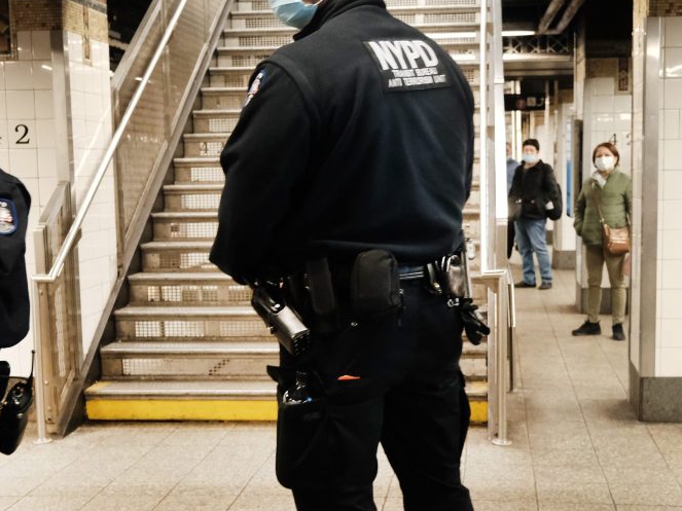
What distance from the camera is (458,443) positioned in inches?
107

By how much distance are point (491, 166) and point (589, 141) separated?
6.20 m

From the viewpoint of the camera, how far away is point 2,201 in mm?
2521

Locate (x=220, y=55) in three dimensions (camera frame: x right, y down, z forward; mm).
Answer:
(-963, -1608, 9268)

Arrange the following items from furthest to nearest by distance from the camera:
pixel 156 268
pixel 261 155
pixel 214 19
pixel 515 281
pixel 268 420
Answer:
pixel 515 281 → pixel 214 19 → pixel 156 268 → pixel 268 420 → pixel 261 155

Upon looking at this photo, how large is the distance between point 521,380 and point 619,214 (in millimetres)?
2091

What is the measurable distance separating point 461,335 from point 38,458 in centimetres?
359

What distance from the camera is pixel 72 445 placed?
235 inches

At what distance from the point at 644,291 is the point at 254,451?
2435 mm

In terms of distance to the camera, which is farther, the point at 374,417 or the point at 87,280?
the point at 87,280

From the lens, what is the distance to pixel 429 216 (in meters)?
2.58

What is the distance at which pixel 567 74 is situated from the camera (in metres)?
19.4

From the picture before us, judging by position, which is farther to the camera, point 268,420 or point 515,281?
point 515,281

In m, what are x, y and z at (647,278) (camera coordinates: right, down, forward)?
(1.76, 0.13, 6.42)

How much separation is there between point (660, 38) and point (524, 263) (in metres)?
7.18

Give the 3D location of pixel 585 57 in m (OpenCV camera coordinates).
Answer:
(2.81, -2.27, 13.01)

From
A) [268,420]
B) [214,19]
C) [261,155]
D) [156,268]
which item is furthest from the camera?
[214,19]

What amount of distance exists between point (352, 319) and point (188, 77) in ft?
21.2

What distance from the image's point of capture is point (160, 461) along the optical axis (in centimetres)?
560

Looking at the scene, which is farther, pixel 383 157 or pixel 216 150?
pixel 216 150

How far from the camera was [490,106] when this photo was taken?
7.58 m

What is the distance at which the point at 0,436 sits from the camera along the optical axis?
271 centimetres

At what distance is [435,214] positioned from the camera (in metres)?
2.60
